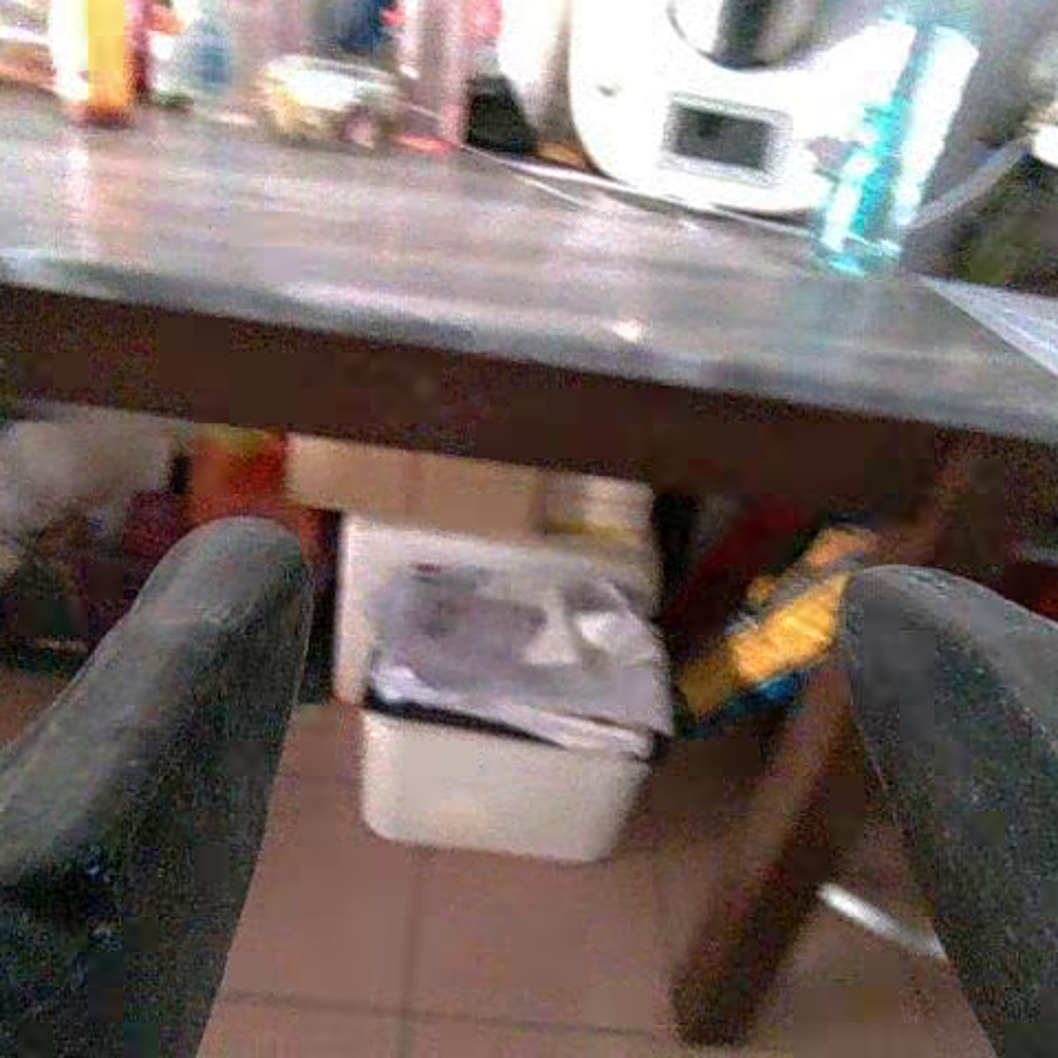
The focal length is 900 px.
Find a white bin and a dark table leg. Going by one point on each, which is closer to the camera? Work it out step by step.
White bin: pixel (450, 787), depth ≈ 95.9 cm
Dark table leg: pixel (992, 490), depth ≈ 53.5 cm
Comparison: 53.5 < 95.9
Closer: dark table leg
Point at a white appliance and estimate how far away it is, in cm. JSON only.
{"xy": [704, 111], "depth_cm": 80.6}
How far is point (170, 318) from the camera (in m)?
0.46
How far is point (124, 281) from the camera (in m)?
0.43
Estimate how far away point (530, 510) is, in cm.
105.0
